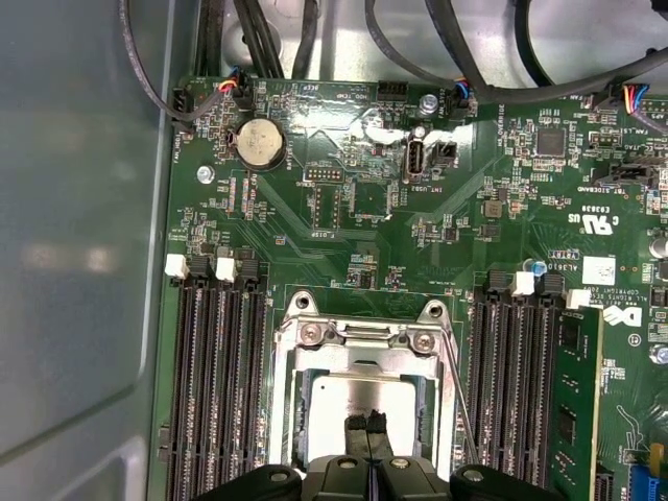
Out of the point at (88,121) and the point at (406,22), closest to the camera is the point at (88,121).
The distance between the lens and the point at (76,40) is 0.124m.
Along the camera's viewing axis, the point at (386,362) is 0.166m out.
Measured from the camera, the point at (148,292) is 0.173m away.
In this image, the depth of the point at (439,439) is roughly 0.170m.
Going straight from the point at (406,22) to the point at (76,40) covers 0.137m.
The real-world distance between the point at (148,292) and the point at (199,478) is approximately 0.082m.
